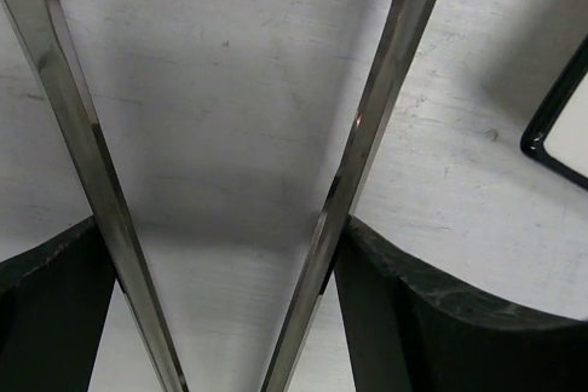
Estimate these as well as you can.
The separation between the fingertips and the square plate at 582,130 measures 0.10 metres.
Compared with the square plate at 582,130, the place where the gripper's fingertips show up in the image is lower.
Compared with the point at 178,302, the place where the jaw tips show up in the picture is higher.
